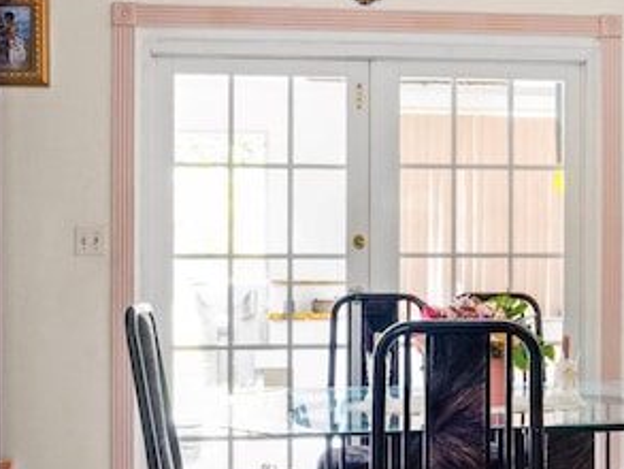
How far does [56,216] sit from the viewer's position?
4085 mm

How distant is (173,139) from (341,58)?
2.48 feet

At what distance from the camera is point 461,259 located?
4.19 m

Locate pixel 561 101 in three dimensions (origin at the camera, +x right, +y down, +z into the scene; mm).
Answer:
(1045, -561, 4204)

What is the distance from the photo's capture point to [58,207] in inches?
161

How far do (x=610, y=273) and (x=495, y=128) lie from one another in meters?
0.77

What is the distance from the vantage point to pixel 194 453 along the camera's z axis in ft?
14.2

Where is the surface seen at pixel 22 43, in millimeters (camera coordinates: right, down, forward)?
(-1096, -725, 4104)

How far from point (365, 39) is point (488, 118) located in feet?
1.97

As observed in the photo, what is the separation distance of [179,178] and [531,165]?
145cm

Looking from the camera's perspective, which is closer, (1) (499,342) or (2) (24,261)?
(1) (499,342)

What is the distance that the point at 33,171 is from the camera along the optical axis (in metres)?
4.09

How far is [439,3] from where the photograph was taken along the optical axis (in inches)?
162

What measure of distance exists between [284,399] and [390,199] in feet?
4.13

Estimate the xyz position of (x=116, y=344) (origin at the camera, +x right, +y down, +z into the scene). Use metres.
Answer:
(-0.75, 0.43, 4.06)

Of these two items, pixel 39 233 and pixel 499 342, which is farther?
pixel 39 233

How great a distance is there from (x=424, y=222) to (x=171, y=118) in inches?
43.6

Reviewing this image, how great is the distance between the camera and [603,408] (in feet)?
9.15

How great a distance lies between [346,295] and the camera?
13.3ft

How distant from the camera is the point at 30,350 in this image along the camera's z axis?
4087mm
